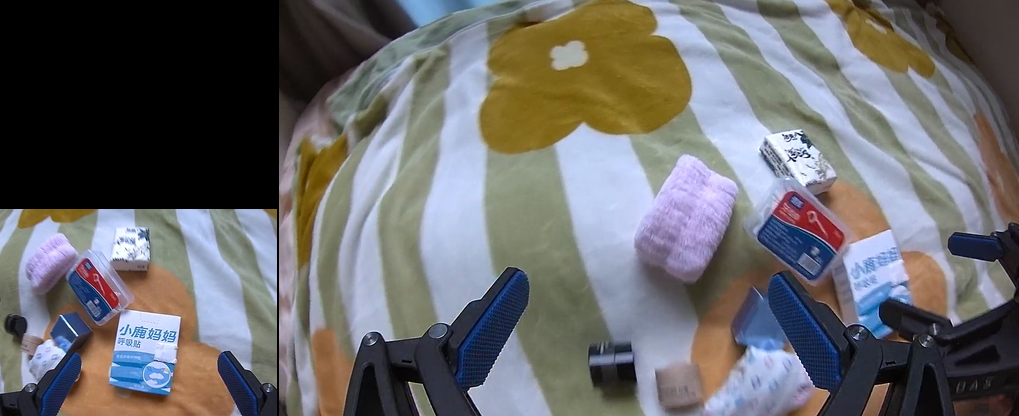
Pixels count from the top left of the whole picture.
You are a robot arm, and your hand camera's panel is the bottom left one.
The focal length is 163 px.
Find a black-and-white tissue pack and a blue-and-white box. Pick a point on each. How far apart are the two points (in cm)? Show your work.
Black-and-white tissue pack: pixel (131, 248), depth ≈ 20.0 cm
Blue-and-white box: pixel (145, 351), depth ≈ 16.7 cm
Offset across the image ≈ 12.4 cm
Depth offset = 20.0 - 16.7 = 3.3 cm
Distance = √(offset across the image² + depth offset²) = √(12.4² + 3.3²) = 12.8 cm
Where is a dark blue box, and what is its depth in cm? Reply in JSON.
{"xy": [71, 330], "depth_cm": 17.3}
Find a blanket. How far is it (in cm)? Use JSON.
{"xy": [267, 285], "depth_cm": 20.3}
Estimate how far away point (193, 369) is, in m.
0.181
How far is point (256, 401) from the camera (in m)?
0.057
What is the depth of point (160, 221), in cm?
23.7
